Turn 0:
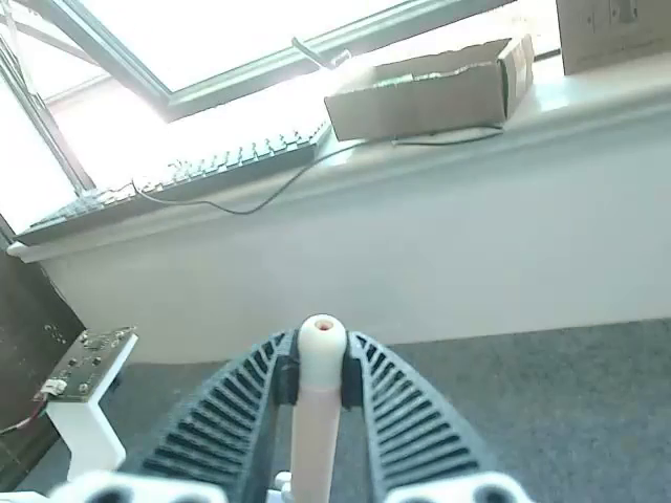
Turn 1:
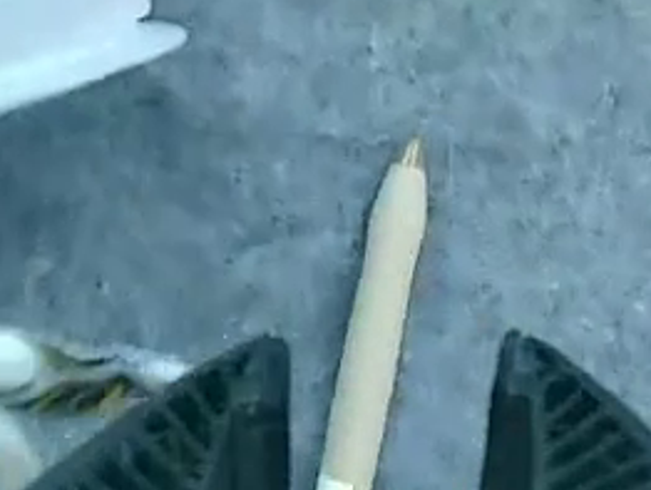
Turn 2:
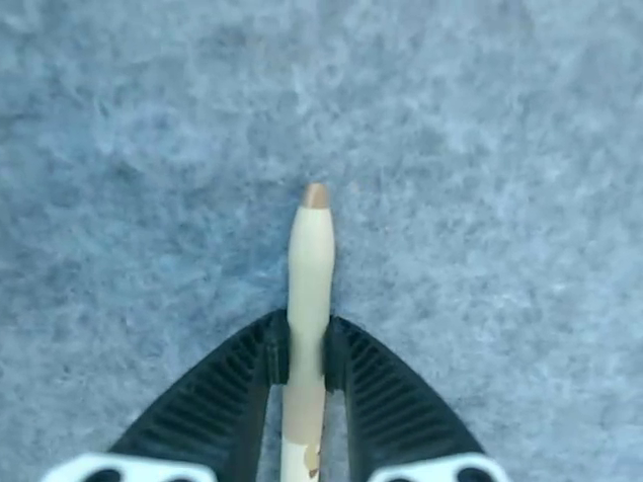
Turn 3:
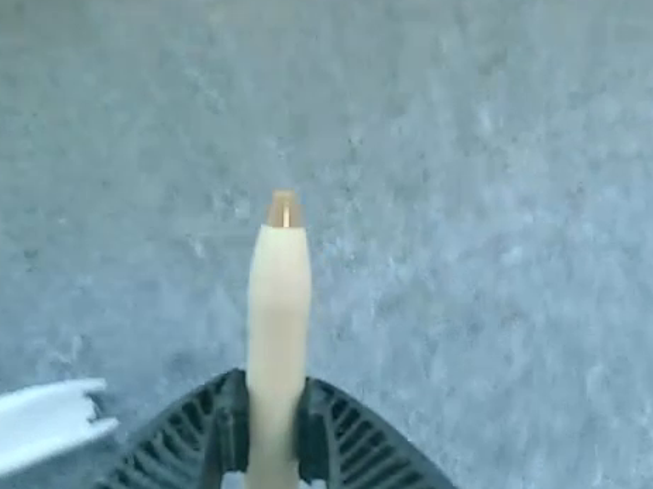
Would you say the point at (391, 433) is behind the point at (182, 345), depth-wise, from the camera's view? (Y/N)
N
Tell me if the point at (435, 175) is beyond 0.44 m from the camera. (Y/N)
N
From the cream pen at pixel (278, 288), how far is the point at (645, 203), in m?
~0.17 m
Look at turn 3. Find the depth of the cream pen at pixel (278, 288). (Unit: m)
~0.11 m
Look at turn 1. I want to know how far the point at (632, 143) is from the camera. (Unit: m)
~0.22 m
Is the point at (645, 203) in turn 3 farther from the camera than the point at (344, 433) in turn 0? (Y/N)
N
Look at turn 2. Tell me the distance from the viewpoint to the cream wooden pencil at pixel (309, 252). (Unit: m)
~0.11 m
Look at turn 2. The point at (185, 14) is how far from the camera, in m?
~0.11 m
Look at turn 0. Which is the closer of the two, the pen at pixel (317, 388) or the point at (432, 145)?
the pen at pixel (317, 388)
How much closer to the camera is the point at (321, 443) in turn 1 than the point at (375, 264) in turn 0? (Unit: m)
0.34 m
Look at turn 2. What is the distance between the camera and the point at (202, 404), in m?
~0.09 m
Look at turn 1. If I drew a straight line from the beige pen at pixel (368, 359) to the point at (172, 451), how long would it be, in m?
~0.11 m
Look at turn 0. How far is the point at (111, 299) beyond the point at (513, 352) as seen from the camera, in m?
~0.16 m
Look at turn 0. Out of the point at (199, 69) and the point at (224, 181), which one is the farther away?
the point at (199, 69)
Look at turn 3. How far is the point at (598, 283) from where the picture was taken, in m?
~0.22 m
